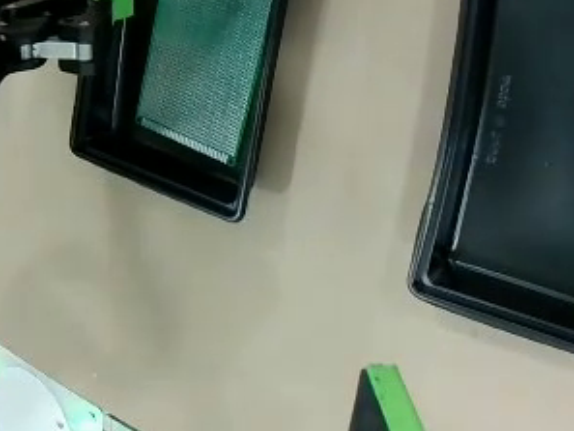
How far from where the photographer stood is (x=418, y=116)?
35.4 cm

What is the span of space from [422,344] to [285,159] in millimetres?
131

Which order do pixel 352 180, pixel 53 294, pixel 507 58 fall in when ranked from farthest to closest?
pixel 53 294
pixel 352 180
pixel 507 58

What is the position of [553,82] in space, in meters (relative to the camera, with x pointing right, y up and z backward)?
(0.130, 0.062, -0.314)

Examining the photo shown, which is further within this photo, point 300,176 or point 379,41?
point 300,176

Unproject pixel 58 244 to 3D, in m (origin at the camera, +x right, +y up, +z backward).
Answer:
(-0.174, -0.023, -0.510)

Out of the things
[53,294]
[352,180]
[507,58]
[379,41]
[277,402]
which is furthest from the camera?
[53,294]

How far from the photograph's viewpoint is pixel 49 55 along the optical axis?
328 mm

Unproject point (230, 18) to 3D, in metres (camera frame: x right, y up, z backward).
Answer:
(-0.030, 0.114, -0.389)

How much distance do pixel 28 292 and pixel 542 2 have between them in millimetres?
445

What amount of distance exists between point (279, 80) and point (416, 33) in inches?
3.36

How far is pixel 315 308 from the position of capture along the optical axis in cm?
41.2

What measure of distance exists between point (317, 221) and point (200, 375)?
15.1 cm

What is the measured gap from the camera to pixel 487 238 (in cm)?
34.9

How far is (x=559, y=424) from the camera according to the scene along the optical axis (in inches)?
13.90

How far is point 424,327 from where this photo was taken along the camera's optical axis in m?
0.38

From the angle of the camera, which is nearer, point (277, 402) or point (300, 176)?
point (300, 176)

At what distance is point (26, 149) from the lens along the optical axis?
19.77 inches

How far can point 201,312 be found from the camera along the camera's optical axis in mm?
456

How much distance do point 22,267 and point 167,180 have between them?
0.677 feet

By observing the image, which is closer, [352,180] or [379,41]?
[379,41]

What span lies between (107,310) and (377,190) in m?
0.24

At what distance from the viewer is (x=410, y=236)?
37.2 cm
